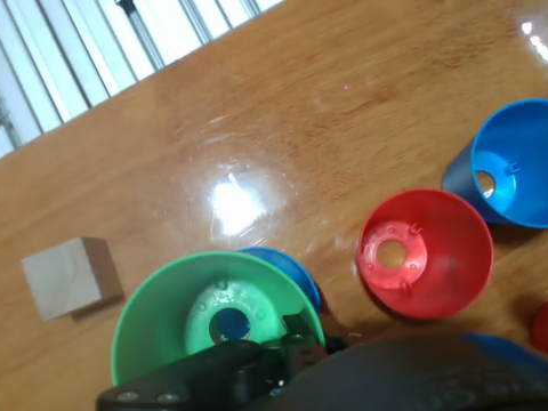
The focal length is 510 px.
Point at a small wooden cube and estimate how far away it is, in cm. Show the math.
Pixel: (72, 280)
Opposite edges: (31, 289), (112, 261)
Size in pixels = √((112 − 31)² + (289 − 261)²) = 86 px
True size ≈ 6.4 cm
Distance from the camera = focal length × true size ÷ size in pixels = 510 × 6.4 ÷ 86 = 38.0 cm
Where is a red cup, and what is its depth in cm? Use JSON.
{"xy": [425, 218], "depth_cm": 36.6}
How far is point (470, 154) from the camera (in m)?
0.308
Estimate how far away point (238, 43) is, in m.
0.426
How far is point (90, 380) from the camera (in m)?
0.414
